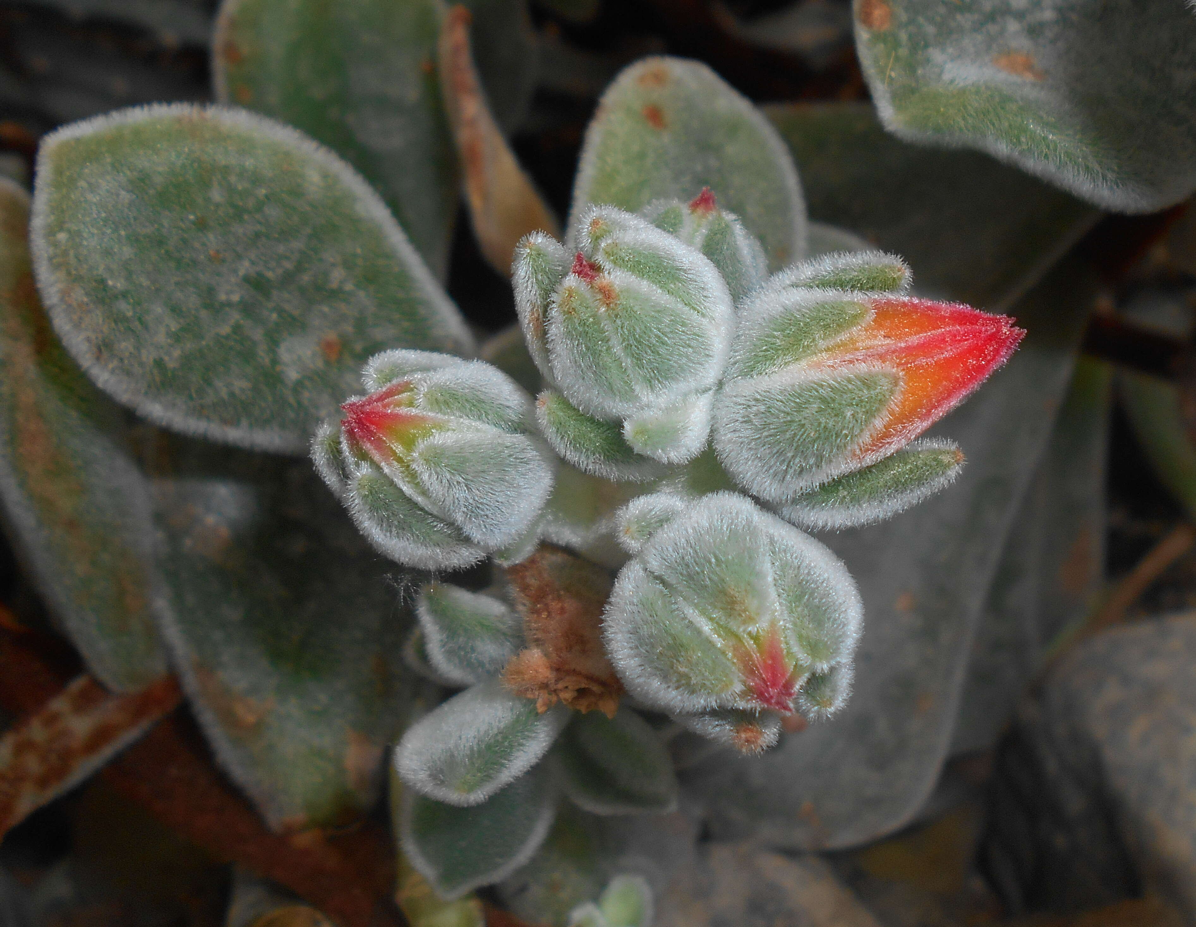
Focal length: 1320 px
How far is the oval succulent leaf located at (223, 269) from where the picture was taken (cm)? Leave out the unit. 8.9
For this image, determine the depth of the point at (1108, 722). Report lengths in cm. Leave out the unit. 11.9
From the viewpoint of this shot, is the point at (385, 54) under 5 centimetres away? Answer yes or no. No
In this picture, how far from the camera is the point at (277, 382) (cm)? Leave out the unit. 9.2
Compute the norm of the vector from the point at (385, 54) to the oval succulent leaf located at (223, 269). Report lengths in cm. Leave out the unit. 3.1
Estimate how far from the lens the point at (964, 106) is. Report lengths in cm. Leave out the unit. 8.5
